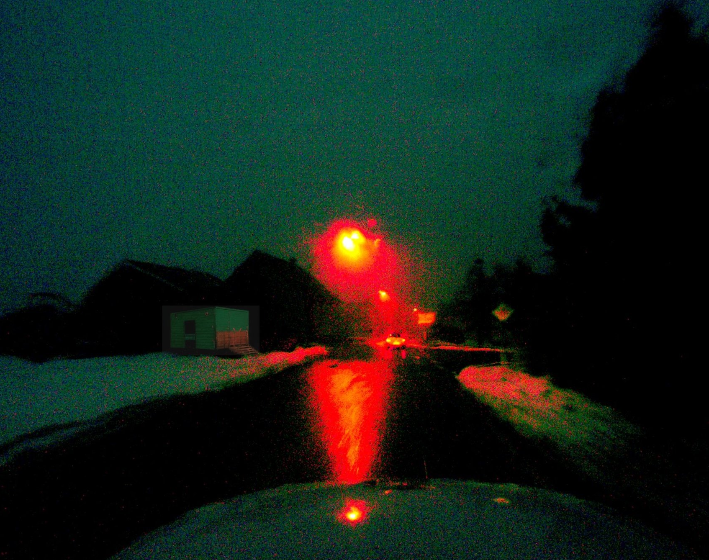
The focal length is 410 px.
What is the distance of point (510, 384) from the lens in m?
9.53

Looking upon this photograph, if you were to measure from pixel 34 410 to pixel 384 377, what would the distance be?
339 inches

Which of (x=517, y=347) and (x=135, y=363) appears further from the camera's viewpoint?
(x=135, y=363)

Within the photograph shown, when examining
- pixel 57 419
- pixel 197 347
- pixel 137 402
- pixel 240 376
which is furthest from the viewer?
pixel 197 347

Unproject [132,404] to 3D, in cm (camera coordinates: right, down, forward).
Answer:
(-438, 250, 842)

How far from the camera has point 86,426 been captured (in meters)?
6.81

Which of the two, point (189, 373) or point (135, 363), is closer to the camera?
point (189, 373)

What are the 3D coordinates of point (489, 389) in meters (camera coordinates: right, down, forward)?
(3.38, 2.66, 9.48)

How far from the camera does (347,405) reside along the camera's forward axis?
26.3 feet

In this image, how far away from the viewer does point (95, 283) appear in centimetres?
3515

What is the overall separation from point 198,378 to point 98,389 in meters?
2.60

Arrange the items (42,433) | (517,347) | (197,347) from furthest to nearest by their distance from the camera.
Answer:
(197,347)
(517,347)
(42,433)

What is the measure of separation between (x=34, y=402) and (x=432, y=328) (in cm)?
6028

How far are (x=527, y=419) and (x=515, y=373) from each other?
4661mm

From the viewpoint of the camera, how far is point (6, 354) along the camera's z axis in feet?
97.3

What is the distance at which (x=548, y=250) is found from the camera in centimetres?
1557

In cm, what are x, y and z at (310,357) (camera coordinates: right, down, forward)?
(-220, 418, 2196)

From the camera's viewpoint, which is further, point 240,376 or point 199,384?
point 240,376

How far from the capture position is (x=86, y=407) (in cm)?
847

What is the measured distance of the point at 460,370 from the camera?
14.0 meters

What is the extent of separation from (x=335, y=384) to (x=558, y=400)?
596 centimetres

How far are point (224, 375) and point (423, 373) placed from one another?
183 feet

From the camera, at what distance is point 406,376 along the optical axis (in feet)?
42.5
